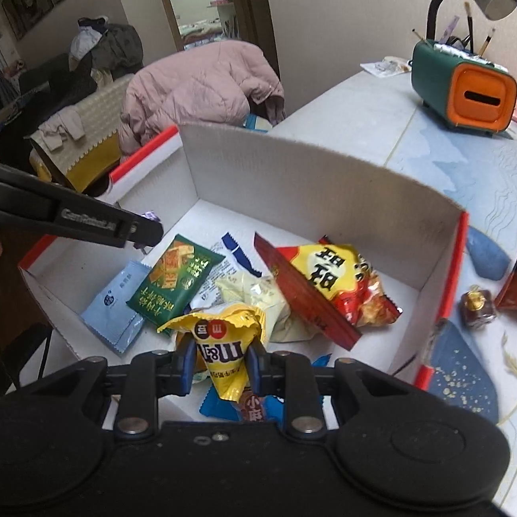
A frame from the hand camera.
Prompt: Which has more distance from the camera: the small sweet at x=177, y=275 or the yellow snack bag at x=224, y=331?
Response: The small sweet

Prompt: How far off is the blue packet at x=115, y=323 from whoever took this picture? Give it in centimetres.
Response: 25 cm

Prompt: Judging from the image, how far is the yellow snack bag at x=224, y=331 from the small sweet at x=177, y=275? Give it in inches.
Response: 6 in

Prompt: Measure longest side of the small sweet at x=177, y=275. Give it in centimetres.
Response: 8 cm

